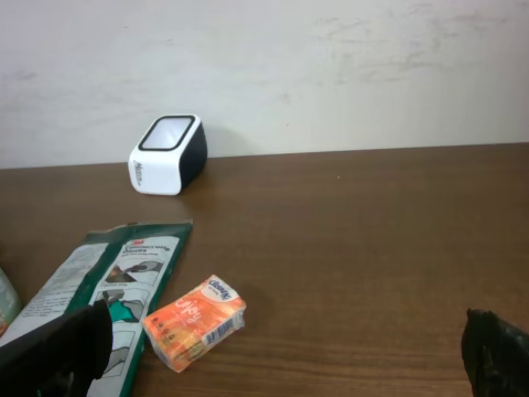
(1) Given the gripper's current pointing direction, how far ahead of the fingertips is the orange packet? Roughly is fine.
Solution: 6 in
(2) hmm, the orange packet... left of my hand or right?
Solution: left
